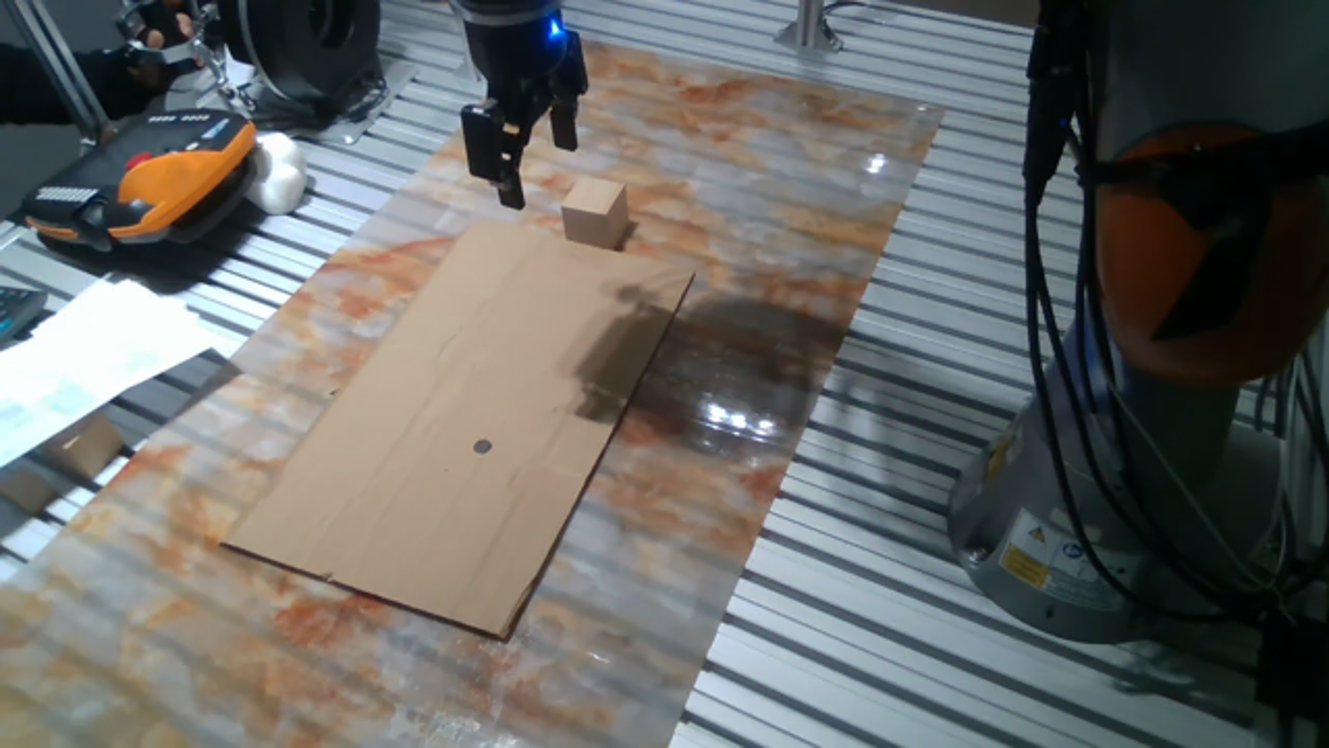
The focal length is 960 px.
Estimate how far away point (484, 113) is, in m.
0.72
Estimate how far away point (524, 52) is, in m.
0.71
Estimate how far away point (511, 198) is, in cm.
79.2
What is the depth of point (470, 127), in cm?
73.2
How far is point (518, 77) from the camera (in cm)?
72.5
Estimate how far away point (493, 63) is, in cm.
71.9
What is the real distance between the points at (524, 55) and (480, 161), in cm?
9.3
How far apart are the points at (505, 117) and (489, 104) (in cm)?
3.3
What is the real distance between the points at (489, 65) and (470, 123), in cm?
4.5
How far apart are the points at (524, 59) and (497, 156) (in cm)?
7.7
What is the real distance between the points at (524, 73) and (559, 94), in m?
0.07
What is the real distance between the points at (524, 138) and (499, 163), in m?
0.03
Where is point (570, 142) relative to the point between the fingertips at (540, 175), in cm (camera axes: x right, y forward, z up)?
2.4, 1.8, 3.3
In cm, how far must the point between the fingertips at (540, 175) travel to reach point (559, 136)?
4.5
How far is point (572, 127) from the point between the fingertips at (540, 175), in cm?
5.1
